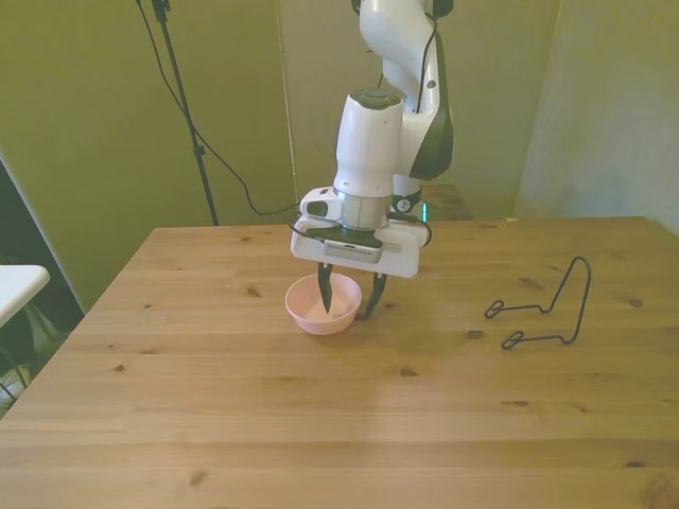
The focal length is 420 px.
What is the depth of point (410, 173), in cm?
64.3
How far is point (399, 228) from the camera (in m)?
0.610
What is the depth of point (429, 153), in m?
0.612
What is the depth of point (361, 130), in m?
0.534
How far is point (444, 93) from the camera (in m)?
0.646
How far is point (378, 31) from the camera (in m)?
0.681
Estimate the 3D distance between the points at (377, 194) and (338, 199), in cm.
5.4
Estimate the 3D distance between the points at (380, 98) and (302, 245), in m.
0.242
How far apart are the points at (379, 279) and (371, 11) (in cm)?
43.0
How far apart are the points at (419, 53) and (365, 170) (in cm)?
25.4
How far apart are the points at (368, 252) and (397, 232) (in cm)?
5.4
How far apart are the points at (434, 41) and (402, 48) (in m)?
0.050
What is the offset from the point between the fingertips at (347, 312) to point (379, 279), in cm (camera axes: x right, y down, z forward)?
4.8, -5.8, -5.1
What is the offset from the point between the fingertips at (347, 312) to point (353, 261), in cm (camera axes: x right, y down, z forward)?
0.8, -8.6, -6.3
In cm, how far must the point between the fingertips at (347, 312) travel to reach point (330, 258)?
11.1
